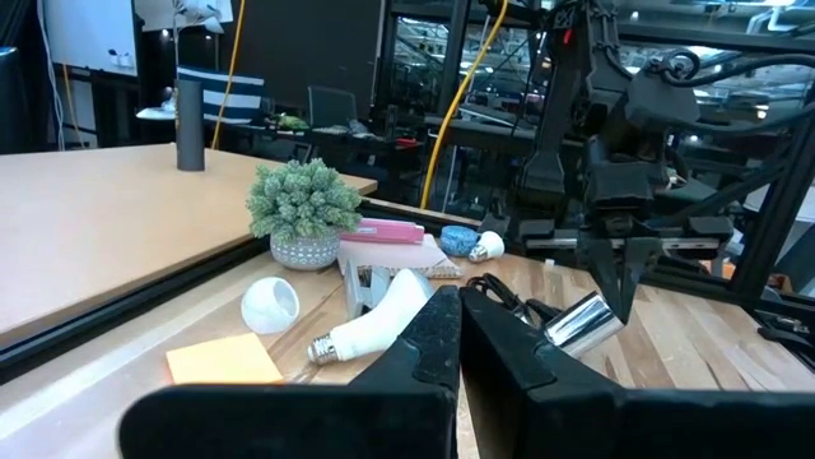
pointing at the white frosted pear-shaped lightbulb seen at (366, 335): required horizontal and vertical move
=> left 5.3 cm, down 16.4 cm
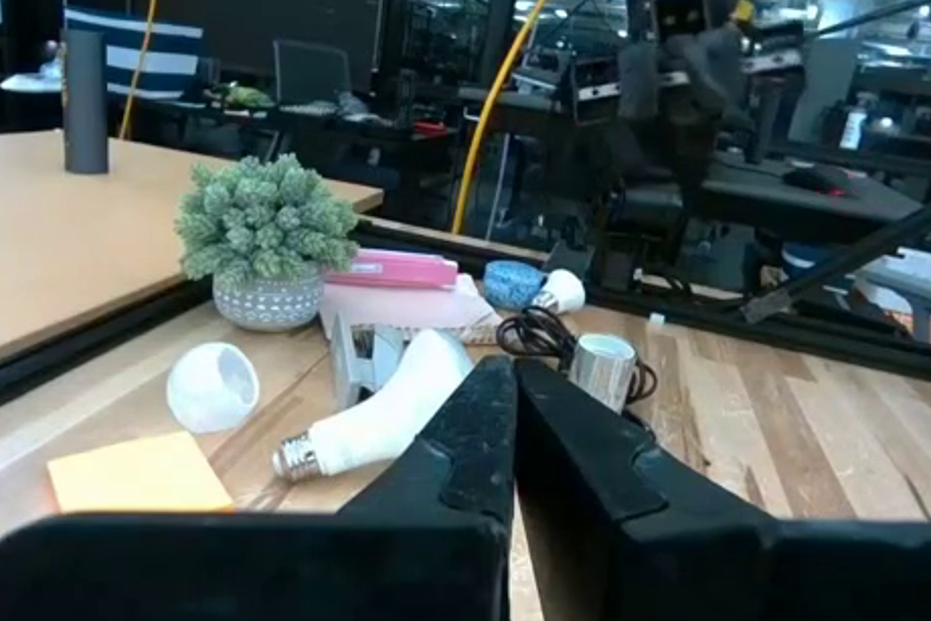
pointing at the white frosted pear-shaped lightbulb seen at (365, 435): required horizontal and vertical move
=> left 5.3 cm, down 16.4 cm
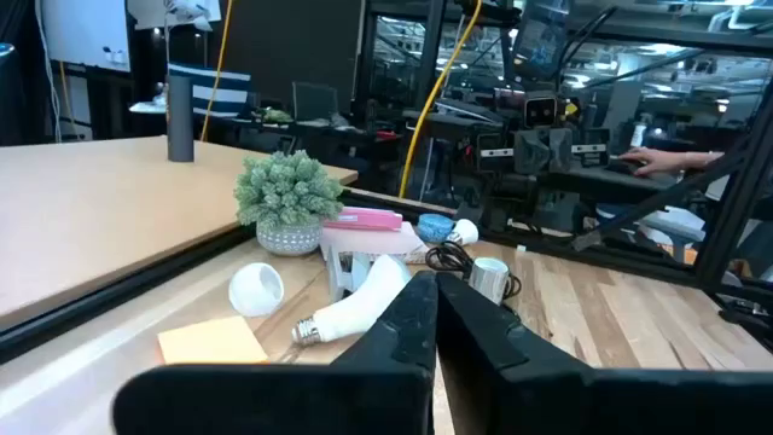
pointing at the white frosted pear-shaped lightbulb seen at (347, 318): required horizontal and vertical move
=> left 5.3 cm, down 16.4 cm
